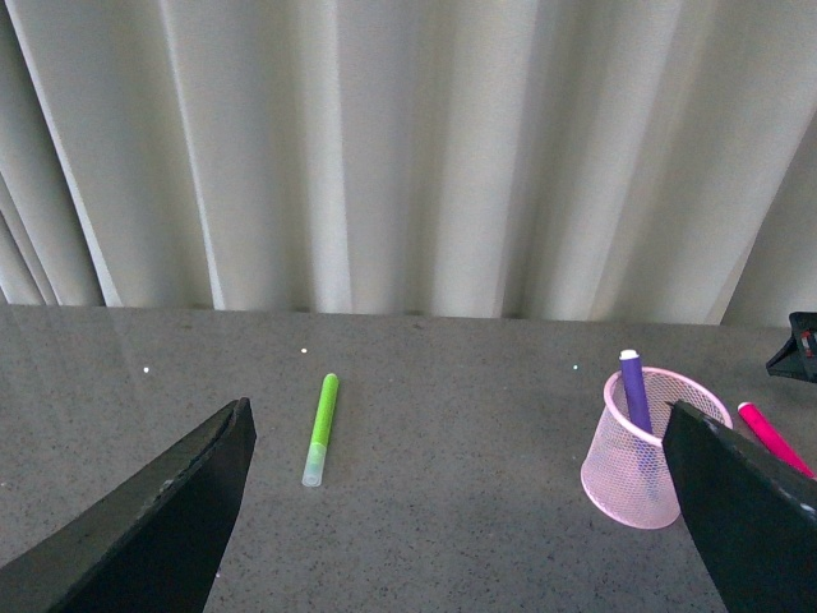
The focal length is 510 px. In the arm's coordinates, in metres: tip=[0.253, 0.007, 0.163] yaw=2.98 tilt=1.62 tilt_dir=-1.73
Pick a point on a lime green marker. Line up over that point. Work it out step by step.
Lime green marker: at (321, 429)
Going straight down, the gripper lands: below the picture
Gap right in the picture ≈ -0.080 m
Gap up in the picture ≈ 0.281 m
Picture right, in the arm's axes = (cos(yaw), sin(yaw)) = (cos(2.98), sin(2.98)) = (-0.987, 0.161)
Picture up, in the arm's axes = (-sin(yaw), cos(yaw)) = (-0.161, -0.987)
Move = gap right * picture right + gap up * picture up = -0.080 * (-0.987, 0.161) + 0.281 * (-0.161, -0.987) = (0.034, -0.290) m
New position = tip + move = (0.253, 0.007) + (0.034, -0.290) = (0.287, -0.283) m
Length of the move = sqrt(0.034^2 + (-0.290)^2) = 0.292 m
Lined up before the move (within 0.02 m)? 0.292 >= 0.02, so no
